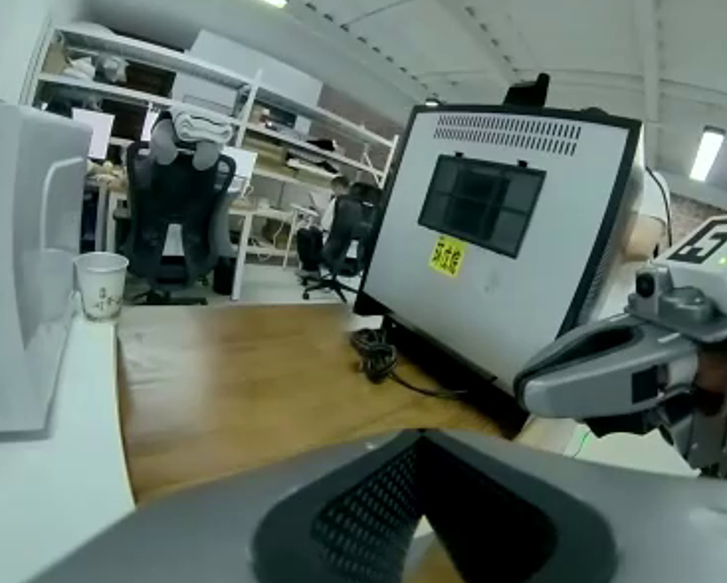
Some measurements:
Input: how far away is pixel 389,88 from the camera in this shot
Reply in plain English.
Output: Roughly 3.80 m from the viewpoint.
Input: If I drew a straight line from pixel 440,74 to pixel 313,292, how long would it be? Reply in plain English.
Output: Close to 3.07 m.
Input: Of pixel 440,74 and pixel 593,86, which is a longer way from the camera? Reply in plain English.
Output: Pixel 440,74 is deeper.
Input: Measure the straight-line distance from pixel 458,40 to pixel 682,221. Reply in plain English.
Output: Around 3.51 m.
